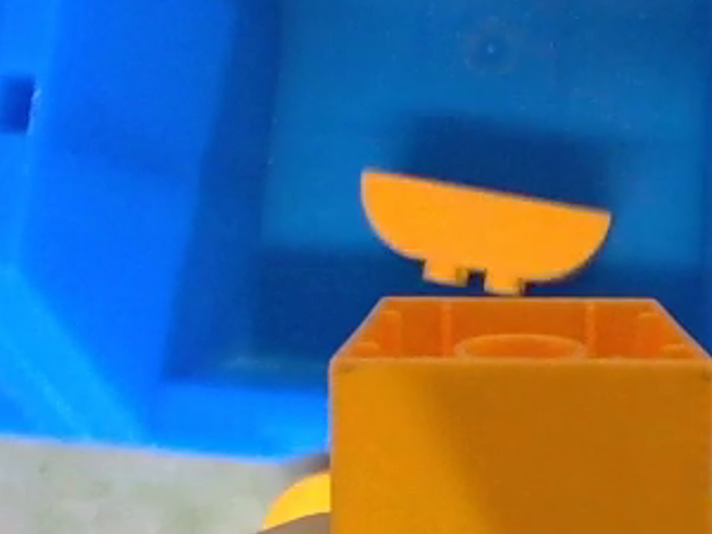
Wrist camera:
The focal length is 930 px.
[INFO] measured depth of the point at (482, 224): 22.7 centimetres
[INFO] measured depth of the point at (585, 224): 22.1 centimetres
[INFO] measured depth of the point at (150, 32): 20.8 centimetres
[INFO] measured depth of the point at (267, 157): 27.3 centimetres
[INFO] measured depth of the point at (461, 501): 7.4 centimetres
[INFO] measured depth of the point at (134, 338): 21.2 centimetres
